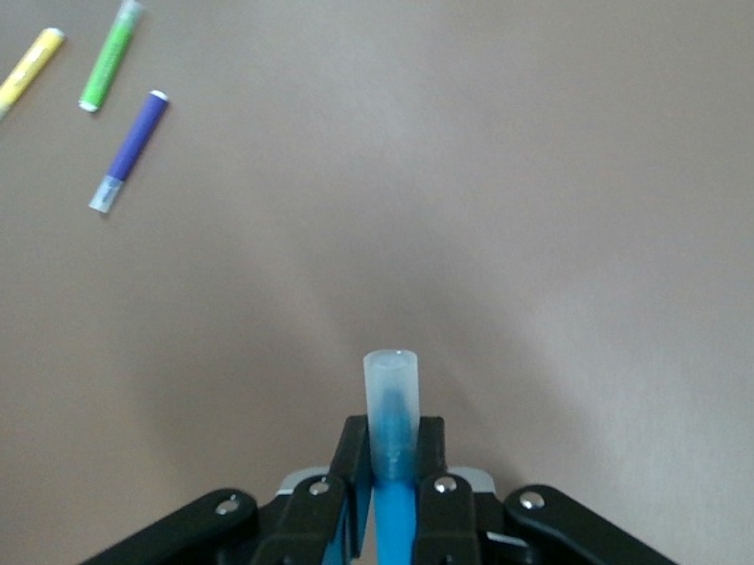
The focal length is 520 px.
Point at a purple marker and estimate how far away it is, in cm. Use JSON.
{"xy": [154, 105], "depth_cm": 50.7}
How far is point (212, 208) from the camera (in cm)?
46.9
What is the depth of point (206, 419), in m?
0.415
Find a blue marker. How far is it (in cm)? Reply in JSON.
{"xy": [388, 368], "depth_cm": 14.1}
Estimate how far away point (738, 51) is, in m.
0.390
